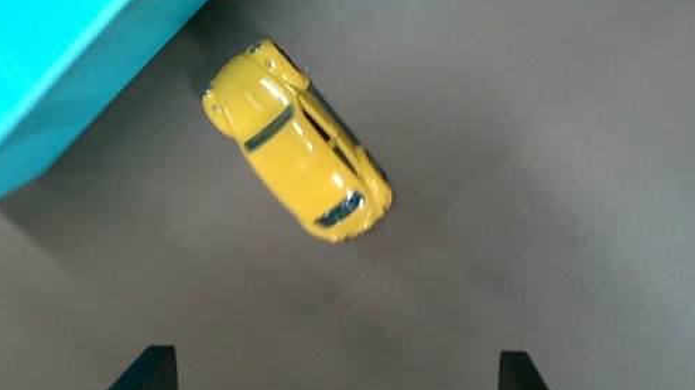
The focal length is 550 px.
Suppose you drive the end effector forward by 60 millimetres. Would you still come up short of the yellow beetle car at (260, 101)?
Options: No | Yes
Yes
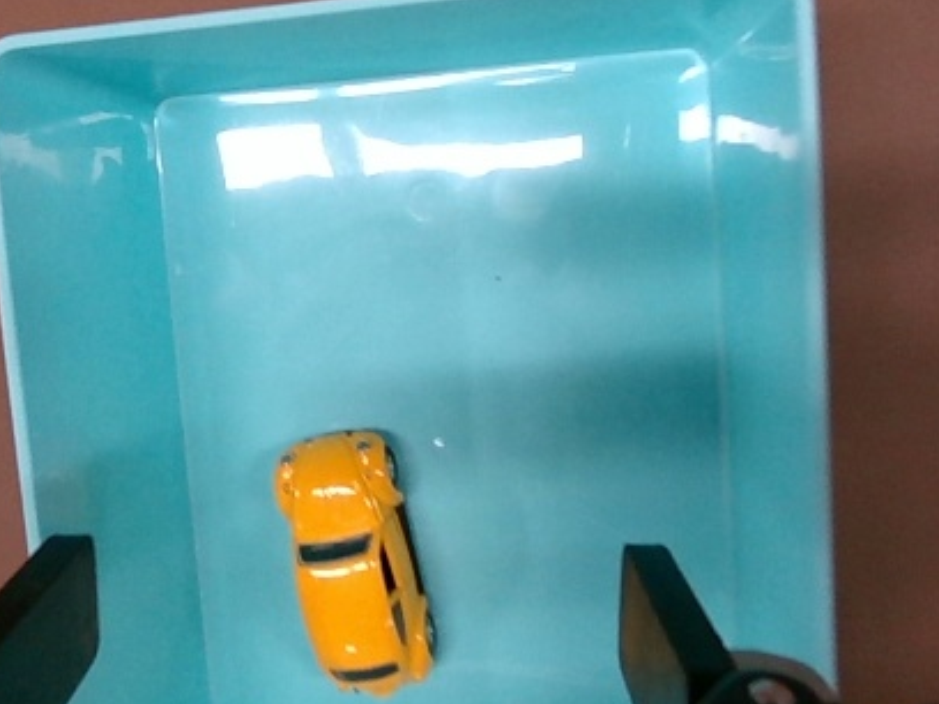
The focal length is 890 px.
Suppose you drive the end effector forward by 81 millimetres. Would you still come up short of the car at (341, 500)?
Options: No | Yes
Yes
